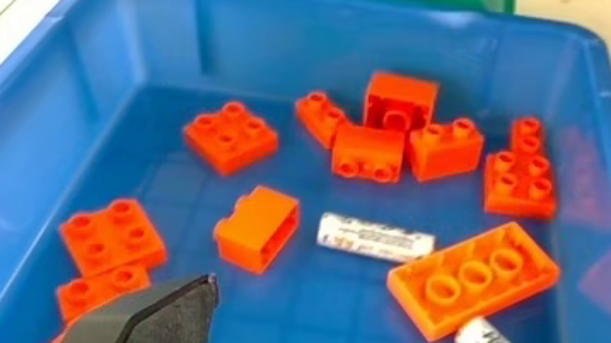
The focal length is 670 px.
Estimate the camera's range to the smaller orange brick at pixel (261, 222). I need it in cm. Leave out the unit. 25.6
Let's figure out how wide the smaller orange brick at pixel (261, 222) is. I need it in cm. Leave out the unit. 2.4
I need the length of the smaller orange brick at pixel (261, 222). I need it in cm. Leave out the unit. 3.3
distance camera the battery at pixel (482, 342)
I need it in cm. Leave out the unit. 23.0
